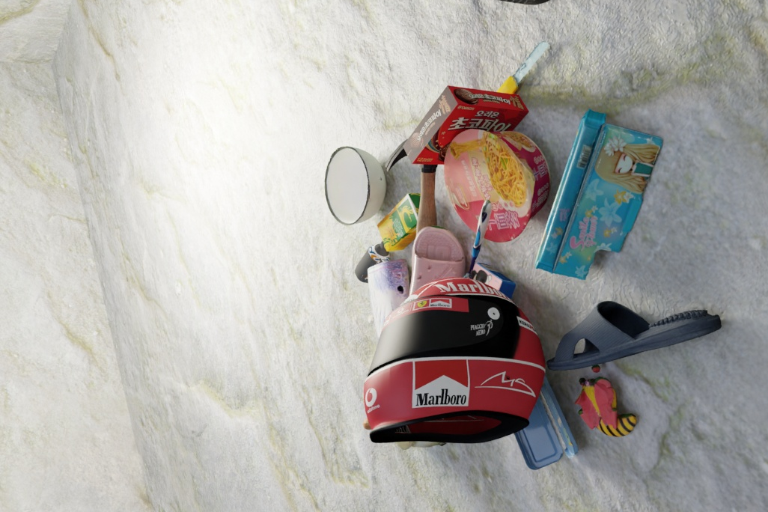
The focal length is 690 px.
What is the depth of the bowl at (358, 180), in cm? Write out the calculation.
Opposite edges: (351, 146), (351, 225)
True span: about 15.4 cm
Span in the image = 225 - 146 = 79 px
Distance from the camera = focal length * true span / span in the image = 690 * 15.4 / 79 = 134.5 cm
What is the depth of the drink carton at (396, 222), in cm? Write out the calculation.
Opposite edges: (420, 196), (381, 237)
True span: about 10.5 cm
Span in the image = sqrt((420 - 381)^2 + (237 - 196)^2) = 57 px
Distance from the camera = focal length * true span / span in the image = 690 * 10.5 / 57 = 127.1 cm
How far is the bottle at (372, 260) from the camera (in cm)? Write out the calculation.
Opposite edges: (384, 247), (356, 276)
True span: about 8.1 cm
Span in the image = sqrt((384 - 356)^2 + (276 - 247)^2) = 40 px
Distance from the camera = focal length * true span / span in the image = 690 * 8.1 / 40 = 139.7 cm
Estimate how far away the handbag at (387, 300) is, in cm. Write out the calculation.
Opposite edges: (371, 266), (379, 336)
True span: about 13.1 cm
Span in the image = sqrt((379 - 371)^2 + (336 - 266)^2) = 70 px
Distance from the camera = focal length * true span / span in the image = 690 * 13.1 / 70 = 129.1 cm
